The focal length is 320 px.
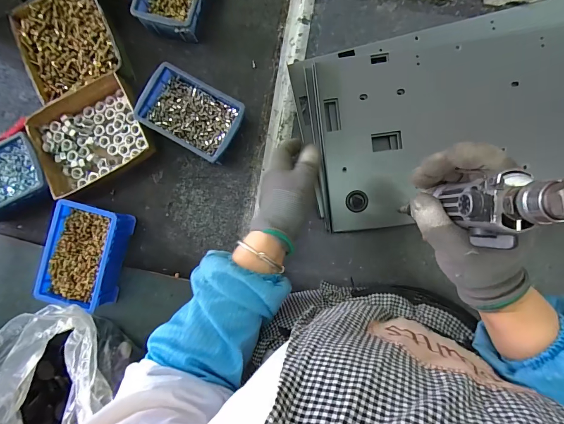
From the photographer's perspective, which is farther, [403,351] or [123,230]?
[123,230]

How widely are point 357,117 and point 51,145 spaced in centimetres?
46.7

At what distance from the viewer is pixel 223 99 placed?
0.468 m

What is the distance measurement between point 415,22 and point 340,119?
203 millimetres

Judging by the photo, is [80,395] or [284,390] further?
[80,395]

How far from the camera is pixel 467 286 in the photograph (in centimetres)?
27.1

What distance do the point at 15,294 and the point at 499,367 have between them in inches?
27.41

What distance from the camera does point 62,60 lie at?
502 mm

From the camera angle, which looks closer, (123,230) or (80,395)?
(80,395)

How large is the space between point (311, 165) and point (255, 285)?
6.26 inches

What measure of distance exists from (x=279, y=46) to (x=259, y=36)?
3.6 centimetres

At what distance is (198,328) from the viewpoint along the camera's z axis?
0.315m

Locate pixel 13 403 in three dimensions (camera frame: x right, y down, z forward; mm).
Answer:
(-345, 244, 405)

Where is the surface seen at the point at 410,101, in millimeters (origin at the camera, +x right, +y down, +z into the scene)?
(179, -154, 441)

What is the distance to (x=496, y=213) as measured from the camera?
200mm

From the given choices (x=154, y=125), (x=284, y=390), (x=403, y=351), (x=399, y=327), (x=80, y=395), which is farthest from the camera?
(x=154, y=125)

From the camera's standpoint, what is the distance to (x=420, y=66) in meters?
0.435

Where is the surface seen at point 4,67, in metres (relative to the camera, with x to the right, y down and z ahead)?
(-0.487, -0.253, 0.556)

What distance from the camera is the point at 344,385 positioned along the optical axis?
0.601ft

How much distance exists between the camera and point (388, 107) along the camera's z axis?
0.444 meters

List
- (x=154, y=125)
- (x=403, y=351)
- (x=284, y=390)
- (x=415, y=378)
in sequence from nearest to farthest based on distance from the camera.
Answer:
(x=284, y=390) → (x=415, y=378) → (x=403, y=351) → (x=154, y=125)

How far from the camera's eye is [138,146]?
1.612 ft

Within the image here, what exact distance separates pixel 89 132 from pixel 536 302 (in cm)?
60.5
